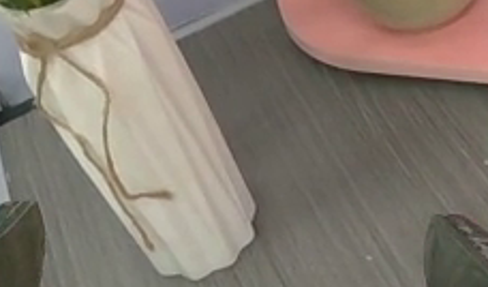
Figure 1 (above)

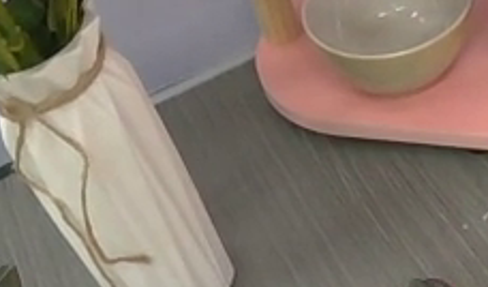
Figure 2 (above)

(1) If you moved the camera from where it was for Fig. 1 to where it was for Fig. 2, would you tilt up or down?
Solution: up
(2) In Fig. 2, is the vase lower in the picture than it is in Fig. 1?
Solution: yes
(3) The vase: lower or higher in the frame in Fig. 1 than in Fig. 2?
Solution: higher
